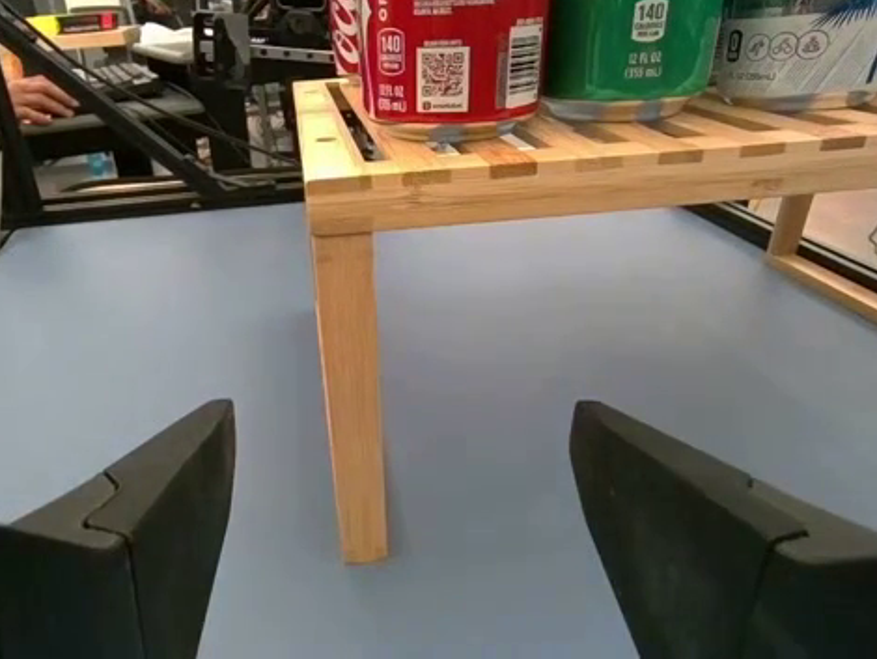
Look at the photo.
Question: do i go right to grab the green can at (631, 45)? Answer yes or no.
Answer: Yes.

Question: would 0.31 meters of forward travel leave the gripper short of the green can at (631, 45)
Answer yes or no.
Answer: No.

